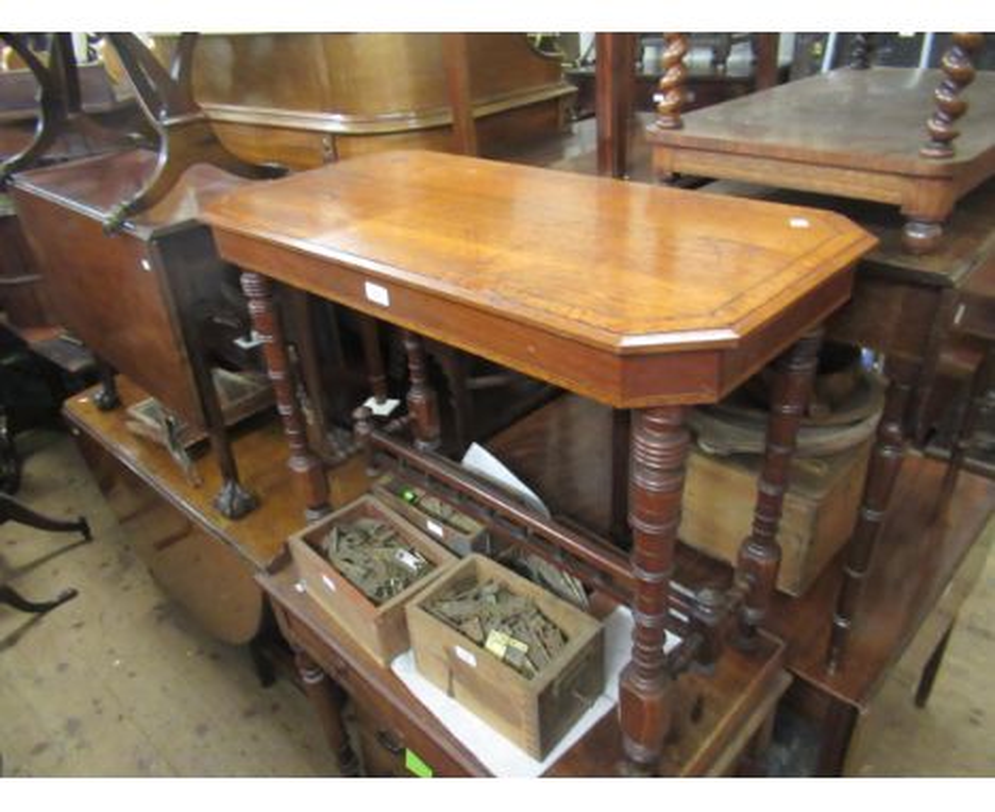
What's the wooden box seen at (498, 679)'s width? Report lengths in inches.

Somewhere near 7.7 inches.

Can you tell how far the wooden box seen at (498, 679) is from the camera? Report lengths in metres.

1.476 metres or so.

